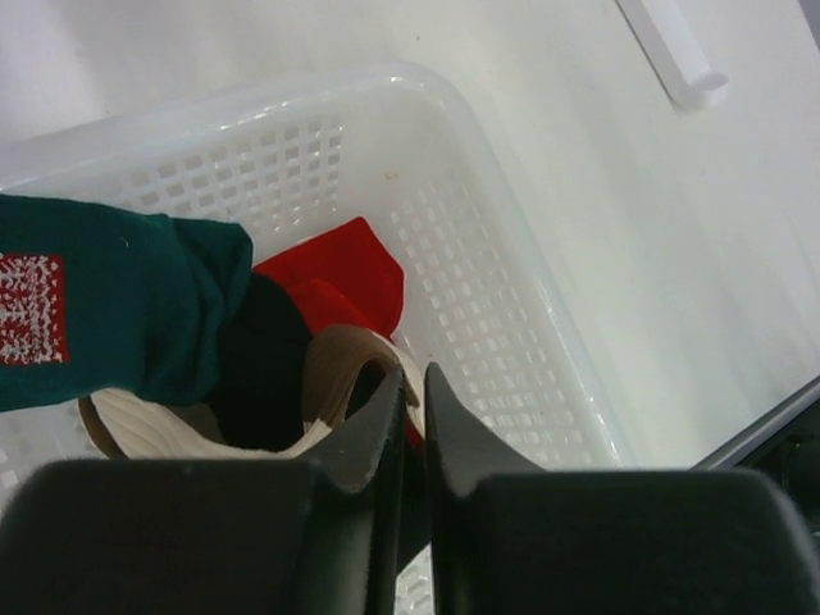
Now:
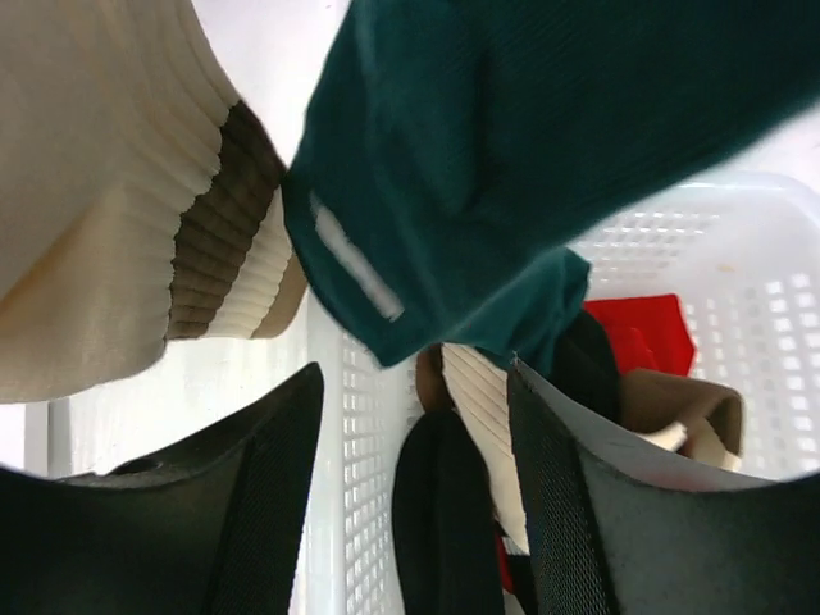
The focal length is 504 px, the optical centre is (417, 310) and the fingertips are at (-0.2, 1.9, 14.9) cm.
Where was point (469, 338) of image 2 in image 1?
[85, 388]
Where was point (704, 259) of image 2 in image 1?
[365, 172]
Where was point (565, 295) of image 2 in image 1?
[219, 275]
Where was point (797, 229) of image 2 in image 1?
[427, 117]
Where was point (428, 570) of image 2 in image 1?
out of view
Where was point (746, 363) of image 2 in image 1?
[441, 273]
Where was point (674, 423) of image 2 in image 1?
[313, 421]
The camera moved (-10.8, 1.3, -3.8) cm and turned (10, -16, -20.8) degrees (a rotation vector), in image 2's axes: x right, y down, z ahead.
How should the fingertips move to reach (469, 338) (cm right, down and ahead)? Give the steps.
Same point in image 1: (85, 388)
Lens distortion: small
With the camera's turn undone = (85, 388) rotated by (-10, 16, 20.8) degrees = (233, 375)
Disparity in x = 233 − 469 = -236 px
Pixels from centre = 233 − 417 = -184 px
Depth = (focal length × move right − pixels from centre × move ahead) ÷ disparity = (504 × (-10.8) − (-184) × (-3.8)) ÷ (-236) = (-5443.2 − 699.2) ÷ (-236) = -6142.4 ÷ (-236) = 26.0 cm
Right of the camera = (x − centre x) × depth ÷ focal length = (469 − 417) × 26.0 ÷ 504 = 2.7 cm
Down from the camera = (y − centre y) × depth ÷ focal length = (338 − 310) × 26.0 ÷ 504 = 1.4 cm
From the fingertips = (right, down, depth) − fingertips = (2.7, 1.4, 26.0) − (-0.2, 1.9, 14.9) = (2.9, -0.5, 11.1) cm
Between the fingers? no
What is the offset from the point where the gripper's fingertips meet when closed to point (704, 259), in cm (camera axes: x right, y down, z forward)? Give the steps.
Same point in image 1: (365, 172)
Lens distortion: small
With the camera's turn undone = (365, 172) rotated by (-10, 16, 20.8) degrees = (540, 276)
Disparity in x = 540 − 704 = -164 px
Pixels from centre = 540 − 417 = 123 px
Depth = (focal length × move right − pixels from centre × move ahead) ÷ disparity = (504 × (-10.8) − 123 × (-3.8)) ÷ (-164) = (-5443.2 − (-467.4)) ÷ (-164) = -4975.8 ÷ (-164) = 30.3 cm
Right of the camera = (x − centre x) × depth ÷ focal length = (704 − 417) × 30.3 ÷ 504 = 17.3 cm
Down from the camera = (y − centre y) × depth ÷ focal length = (259 − 310) × 30.3 ÷ 504 = -3.1 cm
From the fingertips = (right, down, depth) − fingertips = (17.3, -3.1, 30.3) − (-0.2, 1.9, 14.9) = (17.5, -5.0, 15.4) cm
Between the fingers? no
